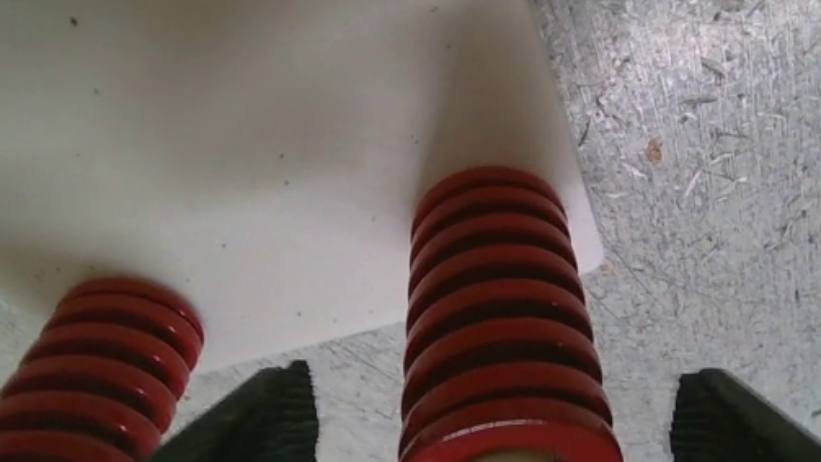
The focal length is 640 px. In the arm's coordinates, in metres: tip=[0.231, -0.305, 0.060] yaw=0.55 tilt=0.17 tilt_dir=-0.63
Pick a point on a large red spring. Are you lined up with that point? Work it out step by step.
Large red spring: pixel (85, 408)
Where the gripper would land: (501, 404)
Offset right in the image ≈ -0.071 m
Offset up in the image ≈ -0.011 m
Image right, in the arm's axes = (cos(yaw), sin(yaw)) = (cos(0.55), sin(0.55)) = (0.853, 0.523)
Image up, in the arm's axes = (-sin(yaw), cos(yaw)) = (-0.523, 0.853)
Move = offset right * image right + offset up * image up = -0.071 * (0.853, 0.523) + (-0.011) * (-0.523, 0.853) = (-0.055, -0.047) m
Target = tip + move = (0.231, -0.305) + (-0.055, -0.047) = (0.176, -0.352) m
Length of the move = sqrt((-0.055)^2 + (-0.047)^2) = 0.072 m
Lined up (within 0.02 m)? 0.072 >= 0.02, so no
